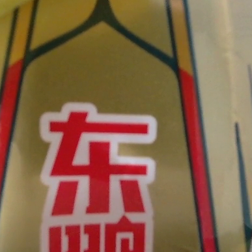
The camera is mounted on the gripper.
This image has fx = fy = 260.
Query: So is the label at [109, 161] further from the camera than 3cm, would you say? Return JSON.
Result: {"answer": true}
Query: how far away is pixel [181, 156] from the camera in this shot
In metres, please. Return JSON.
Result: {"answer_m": 0.059}
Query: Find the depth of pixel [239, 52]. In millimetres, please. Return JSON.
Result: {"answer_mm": 65}
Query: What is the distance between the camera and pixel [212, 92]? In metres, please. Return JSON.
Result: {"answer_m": 0.062}
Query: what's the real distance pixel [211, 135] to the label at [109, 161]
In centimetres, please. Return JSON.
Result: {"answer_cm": 2.5}
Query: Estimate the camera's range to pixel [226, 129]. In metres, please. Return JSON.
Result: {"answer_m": 0.063}
